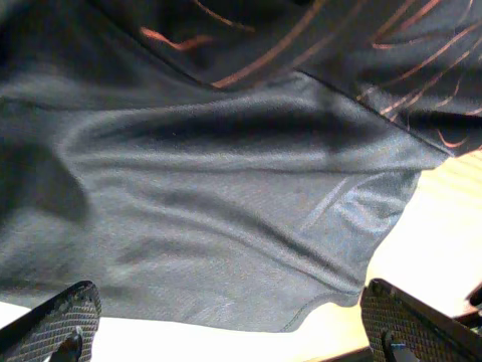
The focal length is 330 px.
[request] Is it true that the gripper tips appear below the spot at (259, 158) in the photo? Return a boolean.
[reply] true
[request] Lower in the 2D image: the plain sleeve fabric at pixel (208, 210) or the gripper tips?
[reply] the gripper tips
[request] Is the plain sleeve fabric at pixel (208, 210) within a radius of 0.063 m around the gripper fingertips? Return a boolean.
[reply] true
